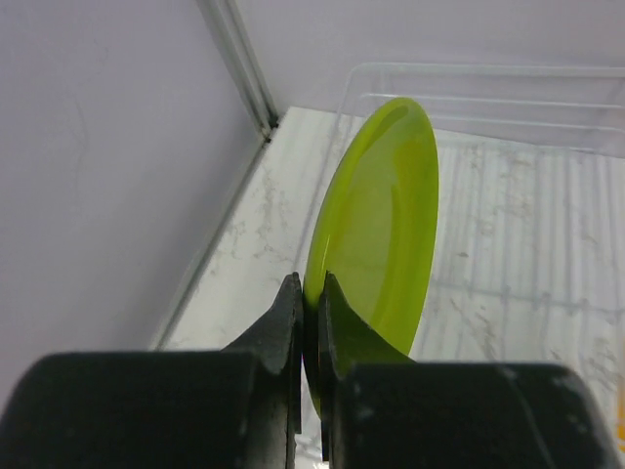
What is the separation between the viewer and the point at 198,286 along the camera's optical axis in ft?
1.55

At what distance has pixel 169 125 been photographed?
0.43m

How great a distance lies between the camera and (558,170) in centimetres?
45.1

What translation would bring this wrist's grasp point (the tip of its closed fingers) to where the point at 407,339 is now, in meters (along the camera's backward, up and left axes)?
(-0.072, -0.041, -0.053)

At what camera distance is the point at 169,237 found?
1.561 ft

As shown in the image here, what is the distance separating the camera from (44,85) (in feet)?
0.98

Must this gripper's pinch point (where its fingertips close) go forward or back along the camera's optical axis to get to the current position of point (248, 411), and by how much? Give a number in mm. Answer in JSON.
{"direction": "back", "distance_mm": 114}

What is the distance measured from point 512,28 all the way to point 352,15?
161 mm

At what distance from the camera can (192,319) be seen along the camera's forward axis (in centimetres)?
45.3

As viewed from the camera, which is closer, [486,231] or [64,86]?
[64,86]

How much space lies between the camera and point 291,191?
0.51m

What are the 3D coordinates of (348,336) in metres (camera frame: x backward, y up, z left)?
(-0.085, -0.022, -0.007)

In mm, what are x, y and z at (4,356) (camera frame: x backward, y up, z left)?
(-325, -103, 270)

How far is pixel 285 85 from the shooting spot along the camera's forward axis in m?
0.54

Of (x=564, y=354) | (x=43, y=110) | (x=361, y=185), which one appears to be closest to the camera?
(x=361, y=185)

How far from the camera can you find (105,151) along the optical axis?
366 mm

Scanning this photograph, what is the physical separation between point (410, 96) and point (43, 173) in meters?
0.40

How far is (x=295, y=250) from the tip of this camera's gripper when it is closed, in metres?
0.32

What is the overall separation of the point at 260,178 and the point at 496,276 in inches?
12.65

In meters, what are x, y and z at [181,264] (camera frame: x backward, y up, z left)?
(-0.507, -0.038, 0.182)

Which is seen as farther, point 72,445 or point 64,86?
point 64,86

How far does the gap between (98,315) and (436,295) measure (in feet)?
1.19

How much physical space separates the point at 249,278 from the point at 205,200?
5.39 inches

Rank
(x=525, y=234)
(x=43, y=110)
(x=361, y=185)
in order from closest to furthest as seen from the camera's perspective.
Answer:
(x=361, y=185)
(x=43, y=110)
(x=525, y=234)

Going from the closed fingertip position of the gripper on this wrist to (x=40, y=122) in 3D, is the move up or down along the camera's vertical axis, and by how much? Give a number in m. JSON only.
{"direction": "up", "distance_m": 0.110}

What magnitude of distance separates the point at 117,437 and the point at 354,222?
0.514ft

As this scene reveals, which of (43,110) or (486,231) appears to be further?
(486,231)
